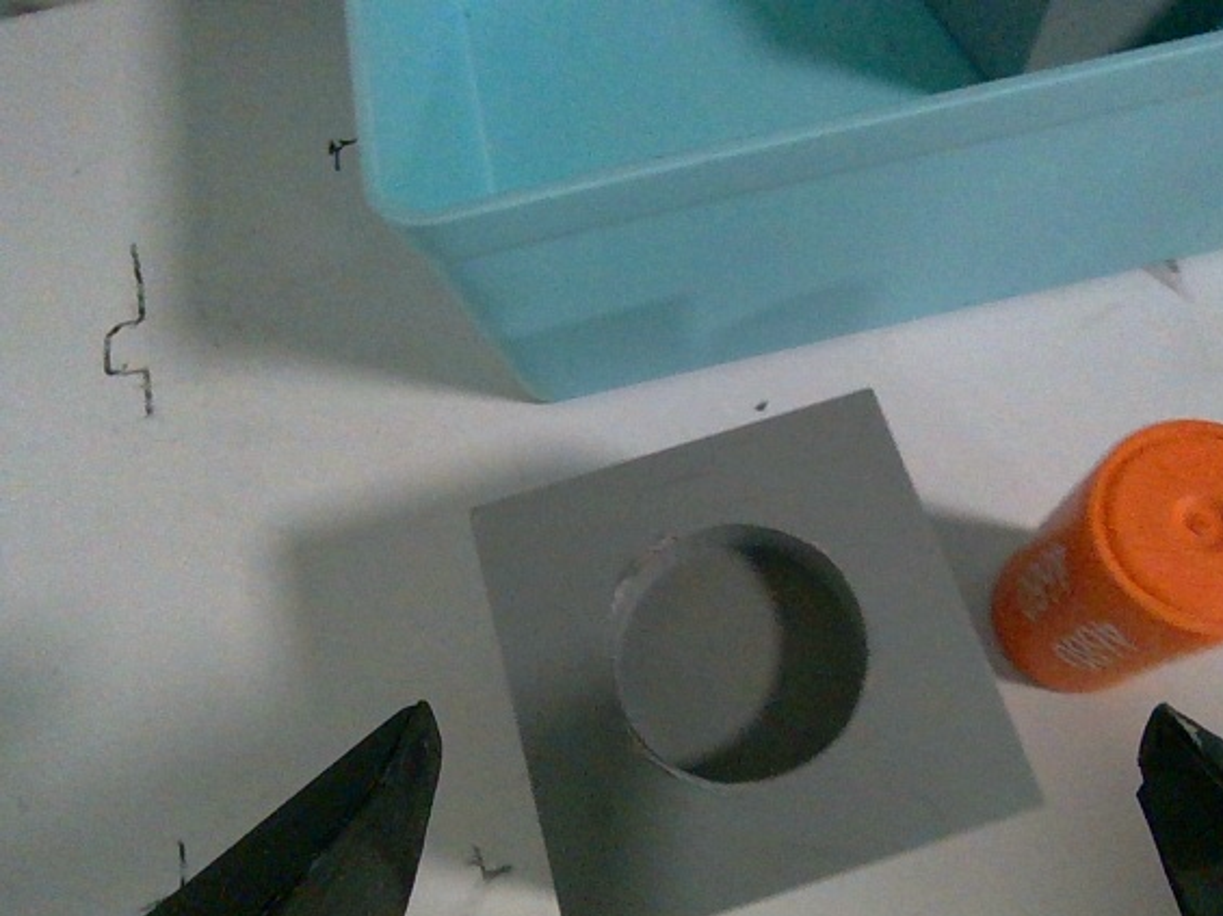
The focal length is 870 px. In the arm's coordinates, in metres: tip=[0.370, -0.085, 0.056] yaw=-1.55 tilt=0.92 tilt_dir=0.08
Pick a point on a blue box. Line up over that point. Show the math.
Blue box: at (866, 195)
Where the gripper would land: (758, 779)
Gap right in the picture ≈ 0.027 m
Gap up in the picture ≈ 0.130 m
Picture right, in the arm's axes = (cos(yaw), sin(yaw)) = (cos(-1.55), sin(-1.55)) = (0.021, -1.000)
Picture up, in the arm's axes = (-sin(yaw), cos(yaw)) = (1.000, 0.021)
Move = gap right × picture right + gap up × picture up = 0.027 × (0.021, -1.000) + 0.130 × (1.000, 0.021) = (0.131, -0.024) m
Goal = tip + move = (0.370, -0.085) + (0.131, -0.024) = (0.501, -0.109) m
Length of the move = √(0.131² + (-0.024)²) = 0.133 m
Lined up before moving (within 0.02 m)? 0.133 ≥ 0.02, so no
